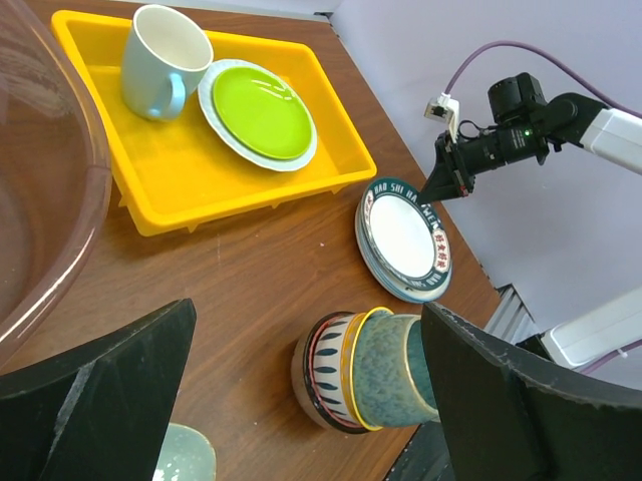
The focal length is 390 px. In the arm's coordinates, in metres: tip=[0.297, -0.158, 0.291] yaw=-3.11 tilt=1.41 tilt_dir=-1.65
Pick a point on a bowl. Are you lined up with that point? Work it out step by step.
Bowl: at (45, 205)
Where the gripper would land if lowered vertically: (135, 403)
Error right in the picture ≈ -0.119 m
Error up in the picture ≈ 0.163 m
Picture right, in the arm's axes = (cos(yaw), sin(yaw)) = (cos(-3.11), sin(-3.11)) = (-1.000, -0.032)
Picture up, in the arm's axes = (-sin(yaw), cos(yaw)) = (0.032, -1.000)
Move = error right × picture right + error up × picture up = -0.119 × (-1.000, -0.032) + 0.163 × (0.032, -1.000) = (0.124, -0.159) m
Goal = tip + move = (0.297, -0.158) + (0.124, -0.159) = (0.421, -0.317) m
Length of the move = √(0.124² + (-0.159)²) = 0.202 m
Lined up (within 0.02 m)? 0.202 ≥ 0.02, so no
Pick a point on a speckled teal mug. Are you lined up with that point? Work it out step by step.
Speckled teal mug: at (393, 388)
Where the gripper would land if lowered vertically: (135, 403)
Error right in the picture ≈ 0.179 m
Error up in the picture ≈ 0.010 m
Picture right, in the arm's axes = (cos(yaw), sin(yaw)) = (cos(-3.11), sin(-3.11)) = (-1.000, -0.032)
Picture up, in the arm's axes = (-sin(yaw), cos(yaw)) = (0.032, -1.000)
Move = error right × picture right + error up × picture up = 0.179 × (-1.000, -0.032) + 0.010 × (0.032, -1.000) = (-0.179, -0.016) m
Goal = tip + move = (0.297, -0.158) + (-0.179, -0.016) = (0.118, -0.174) m
Length of the move = √((-0.179)² + (-0.016)²) = 0.180 m
Lined up (within 0.02 m)? 0.180 ≥ 0.02, so no
